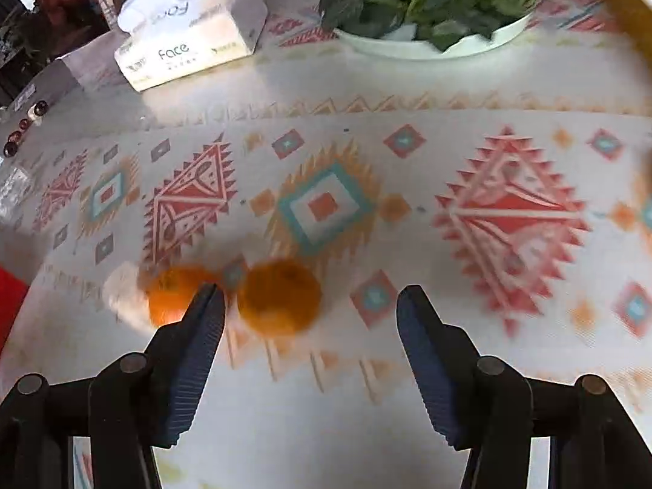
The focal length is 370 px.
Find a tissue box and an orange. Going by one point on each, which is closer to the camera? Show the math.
Tissue box: at (154, 56), depth ~ 31.3 cm
Orange: at (278, 296), depth ~ 13.3 cm
Comparison: 13.3 < 31.3
Answer: orange
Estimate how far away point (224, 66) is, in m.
0.320
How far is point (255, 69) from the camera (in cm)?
29.6
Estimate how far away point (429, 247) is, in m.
0.151
